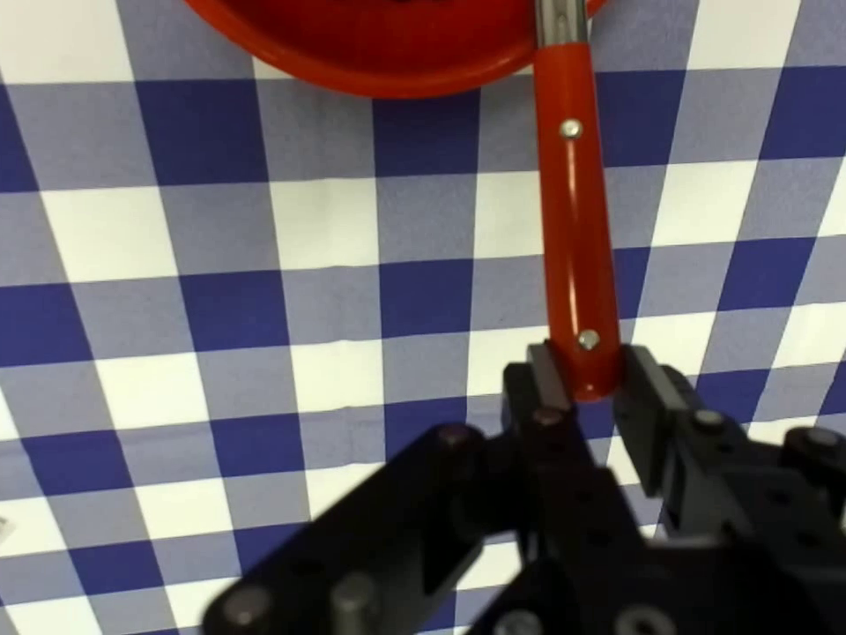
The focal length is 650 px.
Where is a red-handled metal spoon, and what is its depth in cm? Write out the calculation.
Location: (575, 202)
Edge pixels: (541, 202), (605, 196)
Apparent size = sqrt((605 - 541)^2 + (202 - 196)^2) = 64 px
Actual size: about 1.6 cm
Distance = focal length * actual size / apparent size = 650 * 1.6 / 64 = 16.2 cm
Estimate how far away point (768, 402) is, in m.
0.376
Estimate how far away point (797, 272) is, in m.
0.331
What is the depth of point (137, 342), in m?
0.292
